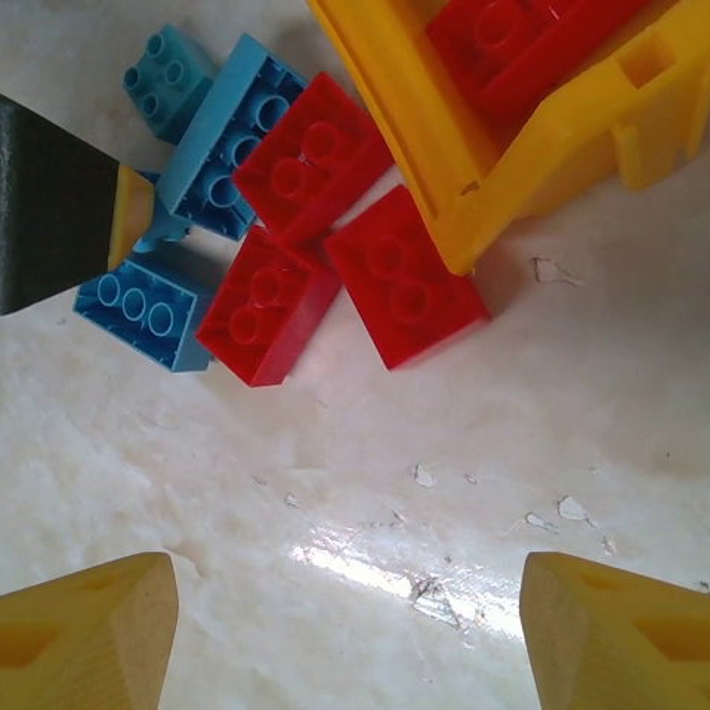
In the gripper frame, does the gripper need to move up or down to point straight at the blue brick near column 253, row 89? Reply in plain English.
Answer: For pointing at the blue brick near column 253, row 89, the required vertical shift in the tool frame is up.
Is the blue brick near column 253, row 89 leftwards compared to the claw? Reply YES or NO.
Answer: YES.
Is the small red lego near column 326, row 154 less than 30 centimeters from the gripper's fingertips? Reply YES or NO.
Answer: YES.
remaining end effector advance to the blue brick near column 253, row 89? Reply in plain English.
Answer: In the pointing direction, the distance still to close between the jaws and the blue brick near column 253, row 89 is 5.9 inches.
